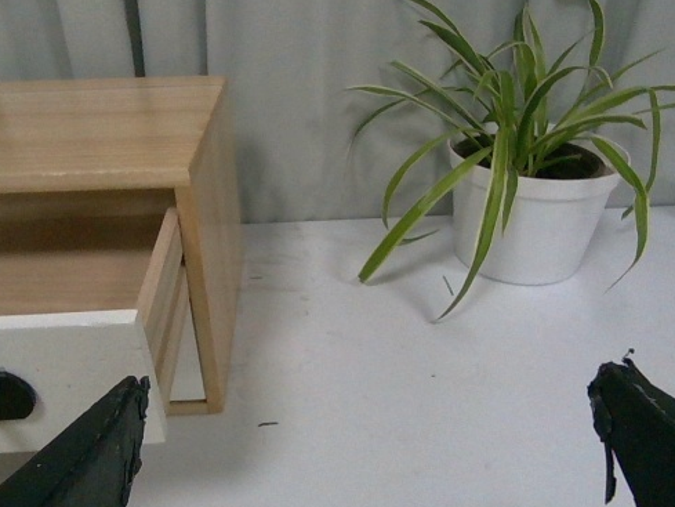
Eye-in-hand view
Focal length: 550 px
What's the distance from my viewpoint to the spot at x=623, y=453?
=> 0.095 m.
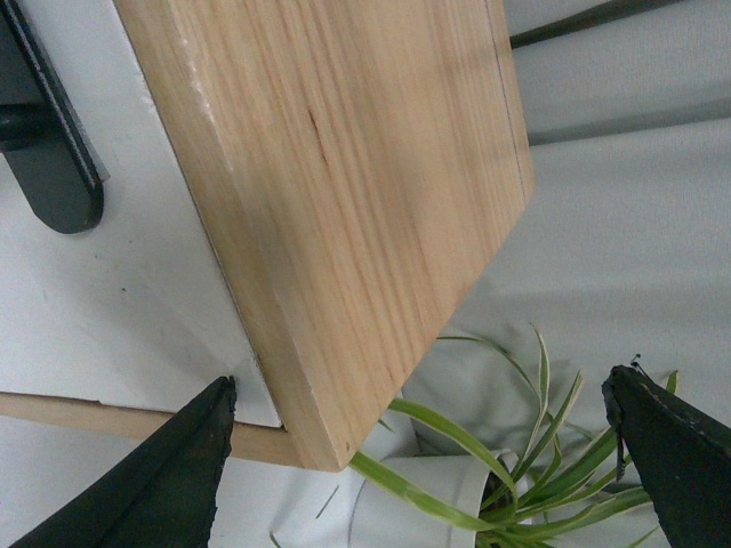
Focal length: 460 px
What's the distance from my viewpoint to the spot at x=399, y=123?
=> 0.137 m.
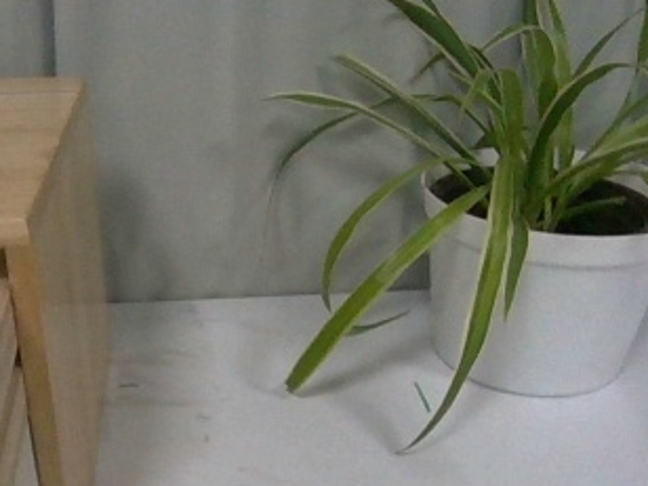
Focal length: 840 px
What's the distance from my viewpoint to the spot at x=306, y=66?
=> 0.642 m.
